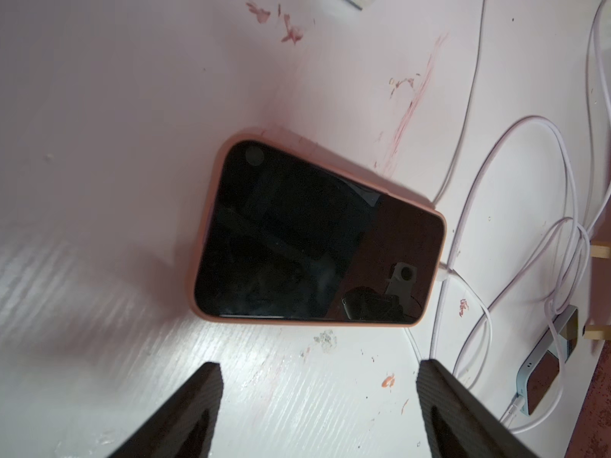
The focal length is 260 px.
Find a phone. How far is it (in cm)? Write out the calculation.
Position in the image: (313, 238)
Edges: (305, 323), (335, 166)
Size in the image = √((335 − 305)² + (323 − 166)²) = 160 px
True size ≈ 7.7 cm
Depth = focal length × true size / size in the image = 260 × 7.7 / 160 = 12.5 cm
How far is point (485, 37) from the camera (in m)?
0.185
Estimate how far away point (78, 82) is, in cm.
8.4
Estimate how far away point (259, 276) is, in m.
0.117
